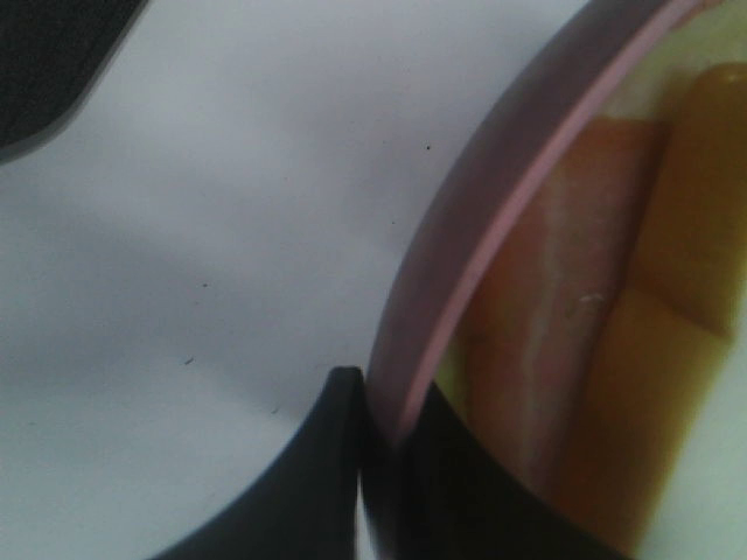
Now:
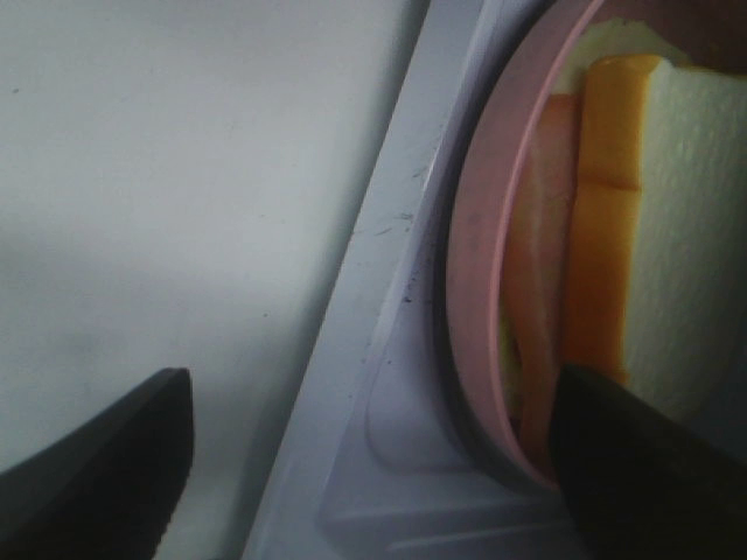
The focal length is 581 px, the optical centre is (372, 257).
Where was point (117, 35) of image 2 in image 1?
out of view
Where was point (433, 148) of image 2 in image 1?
out of view
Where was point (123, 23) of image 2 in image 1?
out of view
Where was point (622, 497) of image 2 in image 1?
on the gripper
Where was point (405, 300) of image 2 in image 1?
out of view
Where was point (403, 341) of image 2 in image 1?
out of view
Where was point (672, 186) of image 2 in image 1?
out of view
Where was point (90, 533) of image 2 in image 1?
on the gripper
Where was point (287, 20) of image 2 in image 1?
out of view
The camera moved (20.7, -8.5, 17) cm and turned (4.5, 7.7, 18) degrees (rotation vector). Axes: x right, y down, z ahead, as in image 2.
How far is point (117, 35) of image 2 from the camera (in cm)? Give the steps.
Match in image 1: out of view, so can't triangulate
Depth by eye ≈ 17.3 cm
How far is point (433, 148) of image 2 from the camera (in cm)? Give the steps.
Match in image 1: out of view, so can't triangulate
Depth by eye ≈ 19.5 cm
